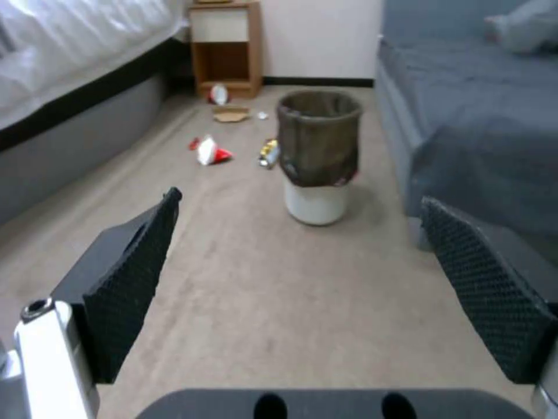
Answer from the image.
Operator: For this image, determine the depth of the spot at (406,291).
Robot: ~680 mm
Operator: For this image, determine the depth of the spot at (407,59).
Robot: ~1026 mm
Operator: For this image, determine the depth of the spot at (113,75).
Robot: ~1239 mm
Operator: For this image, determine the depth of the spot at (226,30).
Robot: ~1696 mm
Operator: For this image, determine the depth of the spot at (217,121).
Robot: ~1563 mm
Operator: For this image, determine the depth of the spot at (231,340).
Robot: ~598 mm
